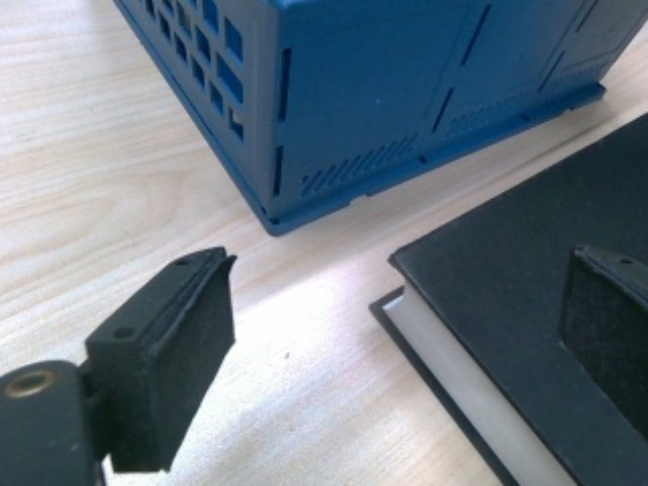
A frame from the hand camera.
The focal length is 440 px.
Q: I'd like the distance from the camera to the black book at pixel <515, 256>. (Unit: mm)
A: 148 mm
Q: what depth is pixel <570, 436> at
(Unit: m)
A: 0.115 m
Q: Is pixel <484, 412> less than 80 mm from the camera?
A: no
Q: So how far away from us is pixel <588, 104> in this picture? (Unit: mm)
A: 277 mm
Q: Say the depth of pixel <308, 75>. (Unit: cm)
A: 13.0 cm
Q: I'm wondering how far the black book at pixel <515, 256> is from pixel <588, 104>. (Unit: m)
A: 0.193 m
